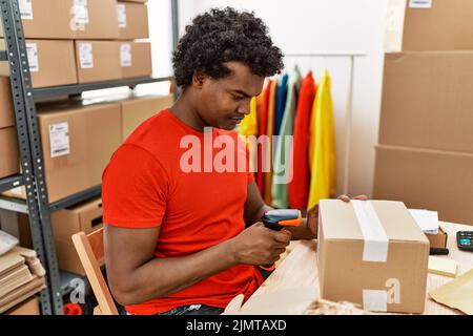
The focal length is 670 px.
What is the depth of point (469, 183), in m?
2.328
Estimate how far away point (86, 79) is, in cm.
265.8
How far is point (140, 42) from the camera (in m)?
3.001
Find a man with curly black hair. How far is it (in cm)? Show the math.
Position in the image: (194, 206)
Endpoints: (167, 313), (230, 8)
Span in pixels = sqrt((230 - 167)^2 + (313 - 8)^2) = 311 px
Real span: about 84.1 cm
Depth = focal length * real span / span in pixels = 670 * 84.1 / 311 = 181.2 cm
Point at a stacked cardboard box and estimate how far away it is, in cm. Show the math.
Position in the image: (77, 145)
Endpoints: (55, 201), (93, 105)
Span in pixels = sqrt((93 - 55)^2 + (201 - 105)^2) = 103 px
Real span: about 40.1 cm
Depth = focal length * real span / span in pixels = 670 * 40.1 / 103 = 260.8 cm
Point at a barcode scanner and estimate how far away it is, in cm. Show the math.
Position in the image: (280, 224)
Endpoints: (262, 268), (286, 209)
Span in pixels = sqrt((286 - 262)^2 + (268 - 209)^2) = 64 px
Real span: about 16.3 cm
Depth = focal length * real span / span in pixels = 670 * 16.3 / 64 = 170.6 cm
